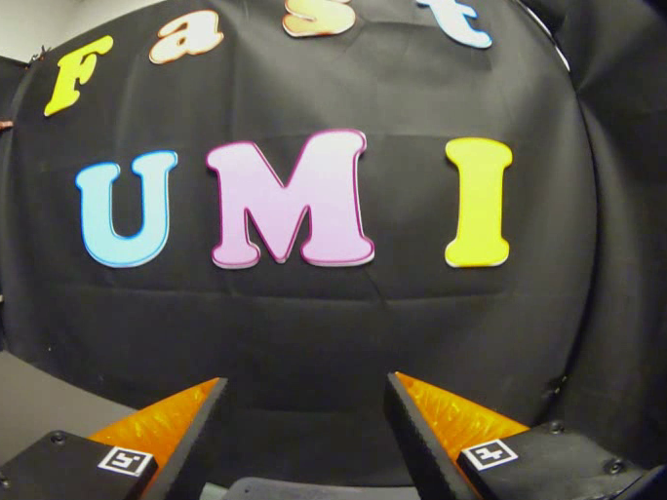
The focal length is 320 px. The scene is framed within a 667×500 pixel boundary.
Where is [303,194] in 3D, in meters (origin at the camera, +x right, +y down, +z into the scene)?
(-0.059, -0.130, 0.638)

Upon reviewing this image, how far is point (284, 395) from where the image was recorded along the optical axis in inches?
26.63

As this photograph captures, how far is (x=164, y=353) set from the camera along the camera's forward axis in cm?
66.9

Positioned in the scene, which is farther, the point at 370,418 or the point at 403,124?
the point at 370,418

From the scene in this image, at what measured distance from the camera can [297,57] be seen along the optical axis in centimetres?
61.4

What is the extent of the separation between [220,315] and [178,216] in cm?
26.9

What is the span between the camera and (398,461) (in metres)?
0.695

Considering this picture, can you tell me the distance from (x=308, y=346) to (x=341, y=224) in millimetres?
308

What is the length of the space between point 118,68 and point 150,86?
0.183 m

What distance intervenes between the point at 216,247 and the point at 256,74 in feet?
1.537

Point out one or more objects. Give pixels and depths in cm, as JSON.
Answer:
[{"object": "black cloth wall", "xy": [299, 321], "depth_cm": 66.1}]

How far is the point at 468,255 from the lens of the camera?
0.643 meters

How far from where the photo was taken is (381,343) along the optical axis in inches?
26.02

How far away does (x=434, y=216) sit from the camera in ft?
2.089

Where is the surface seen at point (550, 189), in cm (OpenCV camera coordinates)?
(52.6, -16.7, 62.8)

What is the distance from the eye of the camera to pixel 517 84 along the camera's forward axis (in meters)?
0.610
